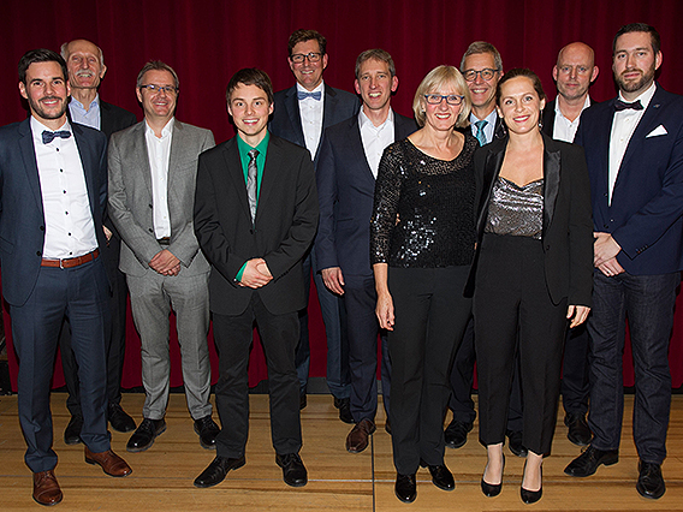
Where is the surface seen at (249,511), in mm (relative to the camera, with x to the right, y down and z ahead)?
(-451, 1253, 2727)

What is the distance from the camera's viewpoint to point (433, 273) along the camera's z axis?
8.38 ft

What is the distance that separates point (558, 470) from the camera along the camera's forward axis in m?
3.06

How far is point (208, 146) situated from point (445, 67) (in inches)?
58.7

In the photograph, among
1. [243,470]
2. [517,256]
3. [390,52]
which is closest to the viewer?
[517,256]

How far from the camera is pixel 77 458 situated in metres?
3.26

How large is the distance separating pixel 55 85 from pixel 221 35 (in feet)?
4.86

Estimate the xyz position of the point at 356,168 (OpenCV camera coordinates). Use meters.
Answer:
(0.08, -0.48, 3.09)

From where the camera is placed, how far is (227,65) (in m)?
3.92

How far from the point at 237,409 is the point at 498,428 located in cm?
133

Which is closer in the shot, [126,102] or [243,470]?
[243,470]

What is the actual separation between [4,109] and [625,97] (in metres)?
4.05

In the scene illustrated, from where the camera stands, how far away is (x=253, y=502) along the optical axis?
110 inches

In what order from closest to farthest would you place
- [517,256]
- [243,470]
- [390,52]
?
1. [517,256]
2. [243,470]
3. [390,52]

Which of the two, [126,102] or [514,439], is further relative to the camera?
[126,102]

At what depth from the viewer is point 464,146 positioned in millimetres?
2634

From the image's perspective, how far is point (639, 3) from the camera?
3.75 m

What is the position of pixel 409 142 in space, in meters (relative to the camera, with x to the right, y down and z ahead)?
(0.32, -0.53, 2.59)

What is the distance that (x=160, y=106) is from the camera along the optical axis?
10.4 ft

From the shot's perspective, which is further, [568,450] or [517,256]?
[568,450]

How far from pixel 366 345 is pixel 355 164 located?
105 centimetres

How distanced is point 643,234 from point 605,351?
0.67 metres

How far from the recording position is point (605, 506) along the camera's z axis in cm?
274
